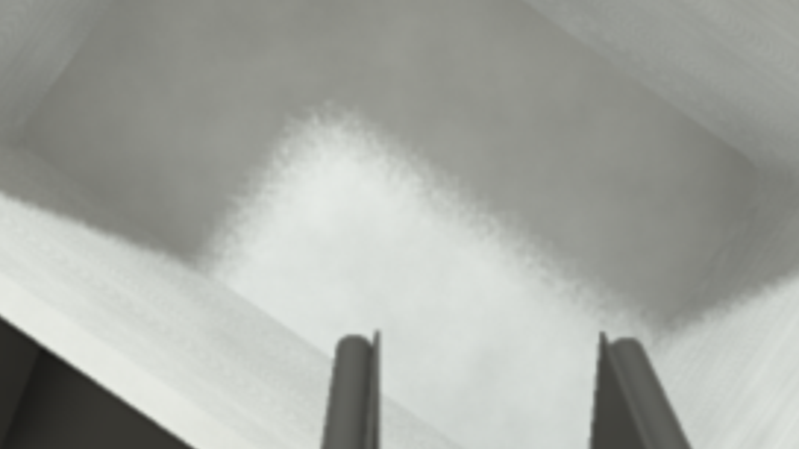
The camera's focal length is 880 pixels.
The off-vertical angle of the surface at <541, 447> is 90°.
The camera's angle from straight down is 3°.
